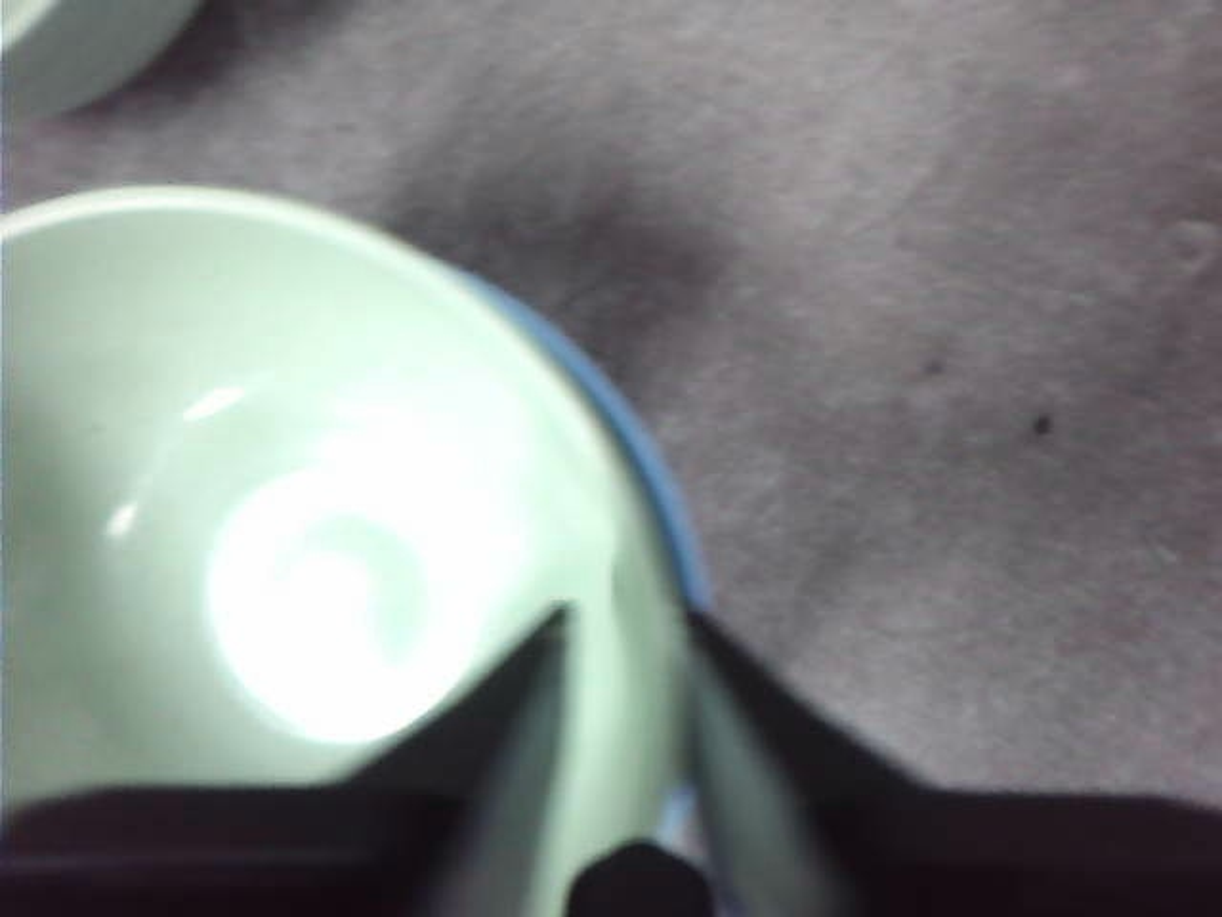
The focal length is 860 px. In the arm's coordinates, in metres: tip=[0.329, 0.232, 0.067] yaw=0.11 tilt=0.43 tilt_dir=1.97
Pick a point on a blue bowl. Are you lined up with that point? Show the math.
Blue bowl: at (659, 497)
Where the gripper would land: (625, 621)
Gap right in the image ≈ 0.005 m
Gap up in the image ≈ 0.020 m
Image right, in the arm's axes = (cos(yaw), sin(yaw)) = (cos(0.11), sin(0.11)) = (0.994, 0.110)
Image up, in the arm's axes = (-sin(yaw), cos(yaw)) = (-0.110, 0.994)
Move = gap right * image right + gap up * image up = 0.005 * (0.994, 0.110) + 0.020 * (-0.110, 0.994) = (0.003, 0.020) m
Goal = tip + move = (0.329, 0.232) + (0.003, 0.020) = (0.332, 0.252) m
Distance to move = sqrt(0.003^2 + 0.020^2) = 0.02022 m
Lined up (within 0.02 m)? 0.02022 >= 0.02, so no
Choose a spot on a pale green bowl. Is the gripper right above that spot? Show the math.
Pale green bowl: at (327, 518)
Where the gripper would land: (625, 621)
Gap right in the image ≈ -0.069 m
Gap up in the image ≈ 0.015 m
Image right, in the arm's axes = (cos(yaw), sin(yaw)) = (cos(0.11), sin(0.11)) = (0.994, 0.110)
Image up, in the arm's axes = (-sin(yaw), cos(yaw)) = (-0.110, 0.994)
Move = gap right * image right + gap up * image up = -0.069 * (0.994, 0.110) + 0.015 * (-0.110, 0.994) = (-0.070, 0.007) m
Goal = tip + move = (0.329, 0.232) + (-0.070, 0.007) = (0.259, 0.239) m
Distance to move = sqrt((-0.070)^2 + 0.007^2) = 0.070 m
Lined up (within 0.02 m)? 0.070 >= 0.02, so no
